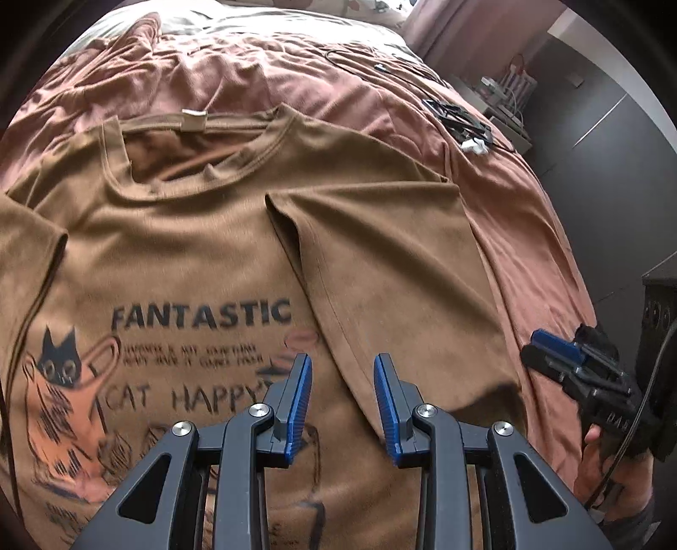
depth reading for point (439, 88):
379 mm
camera-to-brown T-shirt seen at (178, 246) distance:
137 mm
point (461, 330) z distance from camera:
180 mm
depth order point (473, 250) vs point (475, 161) - farther:
Point (475, 161)
